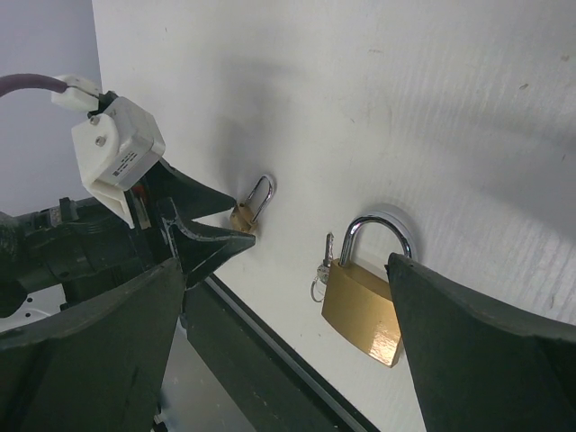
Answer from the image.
How far laterally do the gripper fingers have to travel to be aligned with the big lock located at (364, 310)? Use a full sentence.
=> The lateral move that lines the hand up with the big lock located at (364, 310) is 2.0 inches right.
Check whether the small lock located at (243, 217) lies right of the TCP.
=> no
Along the approach axis only, how far from the fingertips to the small lock located at (243, 217)? Use a full sentence.
=> Measured along the approach axis, the fingertips are short of the small lock located at (243, 217) by 5.3 inches.
